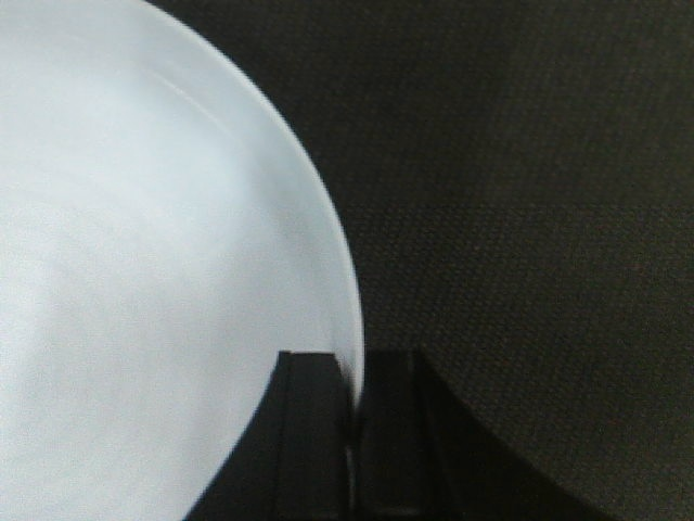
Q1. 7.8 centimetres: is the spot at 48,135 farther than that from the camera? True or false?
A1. True.

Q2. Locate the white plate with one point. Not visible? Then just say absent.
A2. 153,272

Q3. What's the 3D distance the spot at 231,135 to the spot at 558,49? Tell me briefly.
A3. From the spot at 231,135 to the spot at 558,49 it is 9.5 centimetres.

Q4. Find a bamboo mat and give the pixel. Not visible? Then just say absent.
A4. absent

